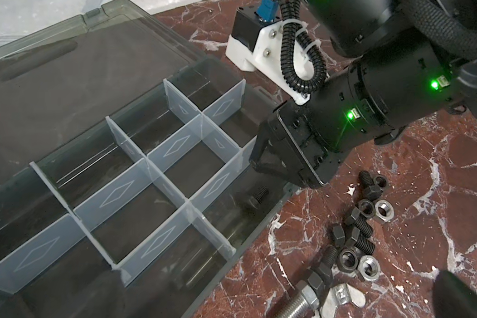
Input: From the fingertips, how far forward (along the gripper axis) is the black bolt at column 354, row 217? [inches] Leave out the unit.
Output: 7.7
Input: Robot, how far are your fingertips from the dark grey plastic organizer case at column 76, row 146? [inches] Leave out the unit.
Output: 11.8
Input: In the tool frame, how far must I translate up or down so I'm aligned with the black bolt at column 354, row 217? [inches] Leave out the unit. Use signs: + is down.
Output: 6.4
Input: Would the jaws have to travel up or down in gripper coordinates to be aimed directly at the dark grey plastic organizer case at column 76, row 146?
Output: down
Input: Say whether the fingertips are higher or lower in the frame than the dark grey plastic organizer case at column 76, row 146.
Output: lower
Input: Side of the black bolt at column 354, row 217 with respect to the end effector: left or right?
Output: right
